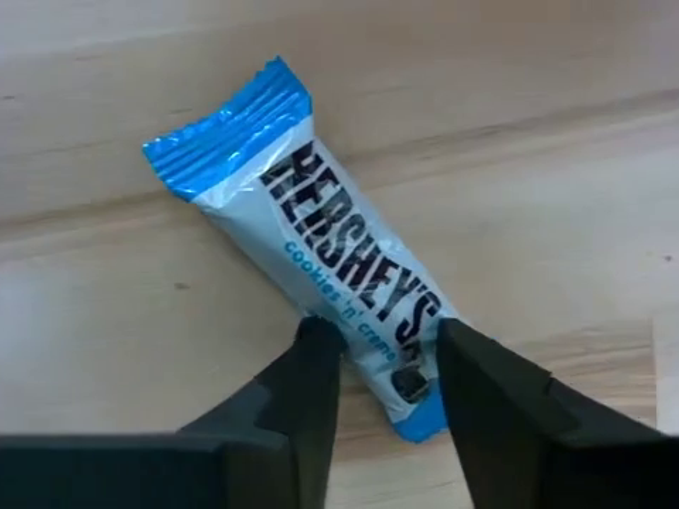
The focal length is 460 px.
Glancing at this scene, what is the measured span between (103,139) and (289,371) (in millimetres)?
62

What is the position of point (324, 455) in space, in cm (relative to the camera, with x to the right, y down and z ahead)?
(-0.3, 3.6, 8.1)

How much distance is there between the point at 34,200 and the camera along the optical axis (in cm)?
9.5

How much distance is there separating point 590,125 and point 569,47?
18 mm

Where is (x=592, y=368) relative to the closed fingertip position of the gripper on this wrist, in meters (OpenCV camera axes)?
(0.055, 0.010, 0.009)

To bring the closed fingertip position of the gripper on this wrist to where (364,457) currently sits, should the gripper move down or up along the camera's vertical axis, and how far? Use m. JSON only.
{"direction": "down", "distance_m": 0.031}

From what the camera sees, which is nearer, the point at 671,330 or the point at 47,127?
the point at 47,127

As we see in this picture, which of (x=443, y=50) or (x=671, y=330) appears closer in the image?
(x=443, y=50)

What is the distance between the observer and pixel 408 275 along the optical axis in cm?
9.8

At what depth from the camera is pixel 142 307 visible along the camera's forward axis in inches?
4.01

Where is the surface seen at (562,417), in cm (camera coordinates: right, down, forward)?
(3.0, 2.2, 6.1)

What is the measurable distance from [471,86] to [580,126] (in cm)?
2.9

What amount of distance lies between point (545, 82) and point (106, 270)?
10.6cm

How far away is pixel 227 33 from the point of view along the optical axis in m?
0.094

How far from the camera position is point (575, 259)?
0.368ft

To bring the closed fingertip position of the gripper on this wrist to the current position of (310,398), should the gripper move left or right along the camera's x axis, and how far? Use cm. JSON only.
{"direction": "left", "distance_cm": 1.6}

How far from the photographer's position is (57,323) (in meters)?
0.100

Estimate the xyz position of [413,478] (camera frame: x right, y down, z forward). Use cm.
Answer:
(1.9, 5.8, 11.8)

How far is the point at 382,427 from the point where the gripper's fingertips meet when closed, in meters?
0.024

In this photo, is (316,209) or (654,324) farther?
(654,324)

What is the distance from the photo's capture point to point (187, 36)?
0.093 m

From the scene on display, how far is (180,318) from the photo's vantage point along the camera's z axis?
0.103 m

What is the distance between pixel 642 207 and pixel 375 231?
71 millimetres

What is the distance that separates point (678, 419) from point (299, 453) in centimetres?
12.1

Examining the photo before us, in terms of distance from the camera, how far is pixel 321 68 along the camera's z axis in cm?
9.7
